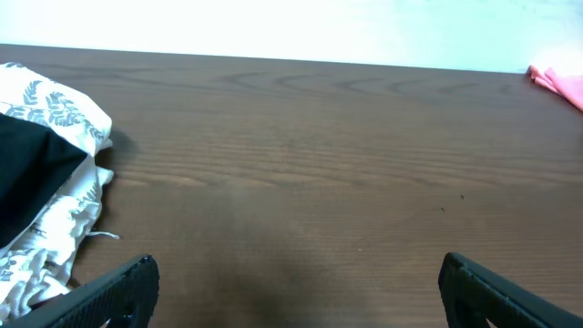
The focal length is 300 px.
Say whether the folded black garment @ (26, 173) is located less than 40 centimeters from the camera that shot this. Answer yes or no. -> Yes
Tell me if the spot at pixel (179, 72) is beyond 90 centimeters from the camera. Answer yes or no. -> No
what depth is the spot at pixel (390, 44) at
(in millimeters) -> 594 millimeters
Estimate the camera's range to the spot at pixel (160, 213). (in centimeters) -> 28.6 centimeters
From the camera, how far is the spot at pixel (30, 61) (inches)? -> 19.1 inches
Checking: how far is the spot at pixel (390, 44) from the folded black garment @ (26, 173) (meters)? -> 0.599 meters
